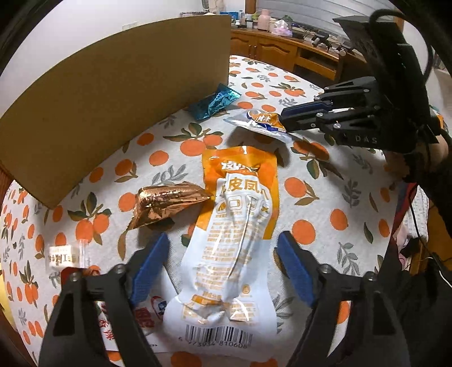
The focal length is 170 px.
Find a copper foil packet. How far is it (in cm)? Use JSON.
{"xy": [156, 203], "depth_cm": 10.6}
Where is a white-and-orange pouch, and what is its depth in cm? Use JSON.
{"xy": [223, 312], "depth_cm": 8.0}
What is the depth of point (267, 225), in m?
0.120
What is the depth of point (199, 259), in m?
0.101
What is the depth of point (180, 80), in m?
0.174
